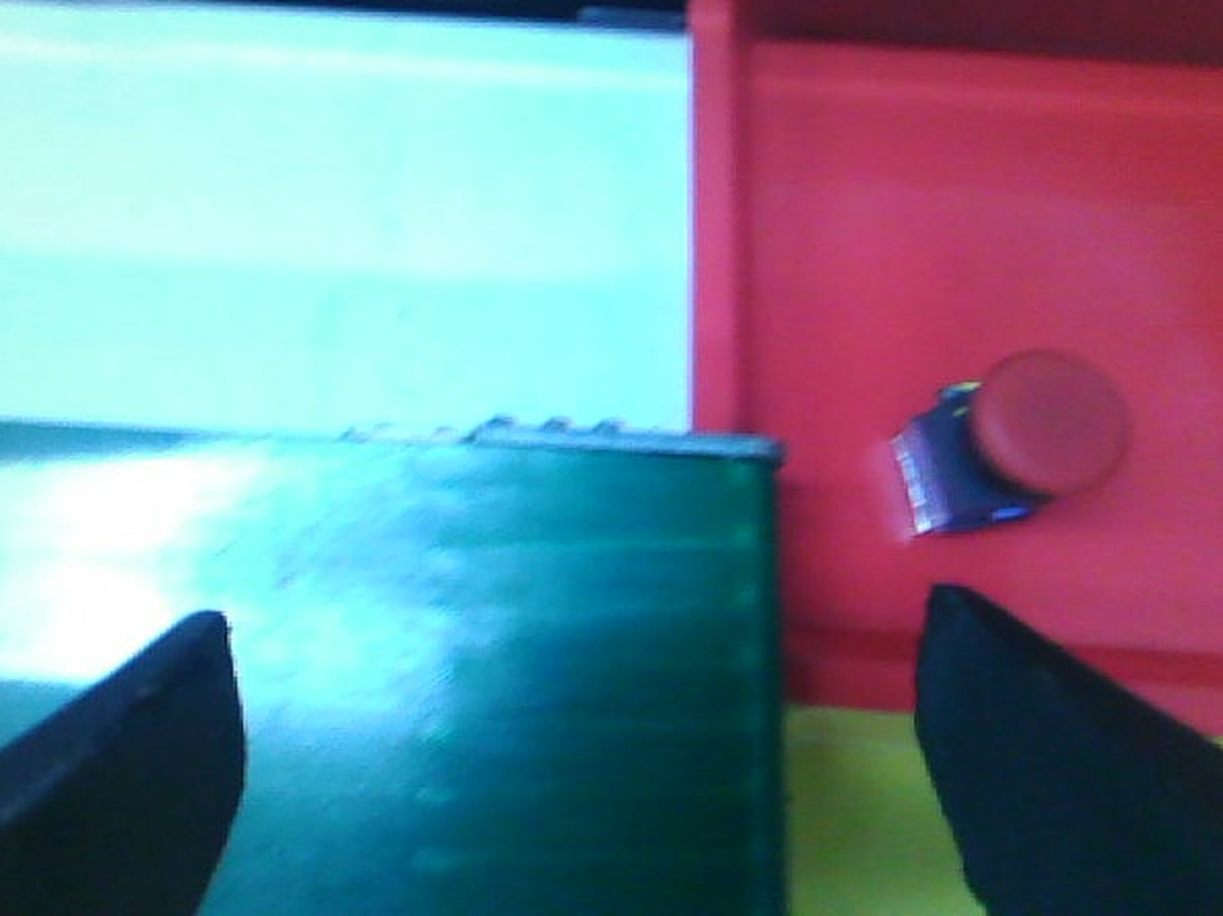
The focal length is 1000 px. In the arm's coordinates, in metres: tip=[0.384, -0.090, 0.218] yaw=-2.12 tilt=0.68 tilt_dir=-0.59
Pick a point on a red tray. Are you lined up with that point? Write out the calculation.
Red tray: at (960, 168)
Going straight down, the gripper lands at: (576, 709)
Gap right in the picture ≈ 0.141 m
Gap up in the picture ≈ 0.184 m
Picture right, in the arm's axes = (cos(yaw), sin(yaw)) = (cos(-2.12), sin(-2.12)) = (-0.522, -0.853)
Picture up, in the arm's axes = (-sin(yaw), cos(yaw)) = (0.853, -0.522)
Move = gap right * picture right + gap up * picture up = 0.141 * (-0.522, -0.853) + 0.184 * (0.853, -0.522) = (0.083, -0.216) m
Goal = tip + move = (0.384, -0.090) + (0.083, -0.216) = (0.467, -0.306) m
Distance to move = sqrt(0.083^2 + (-0.216)^2) = 0.231 m
Lined up (within 0.02 m)? 0.231 >= 0.02, so no
